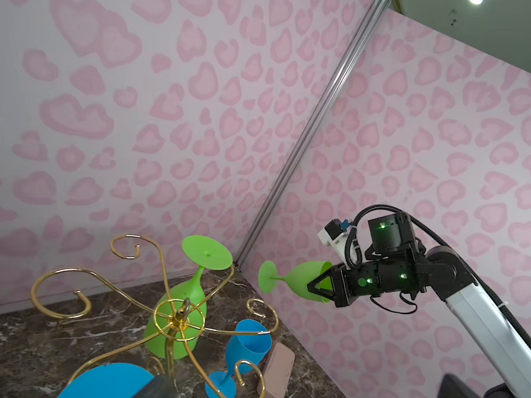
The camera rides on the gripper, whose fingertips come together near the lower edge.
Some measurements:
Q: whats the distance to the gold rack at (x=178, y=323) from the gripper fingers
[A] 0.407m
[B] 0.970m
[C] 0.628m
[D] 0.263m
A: [D]
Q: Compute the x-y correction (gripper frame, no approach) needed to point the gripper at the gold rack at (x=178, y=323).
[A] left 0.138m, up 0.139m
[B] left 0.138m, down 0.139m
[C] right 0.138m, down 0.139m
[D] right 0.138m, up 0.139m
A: [B]
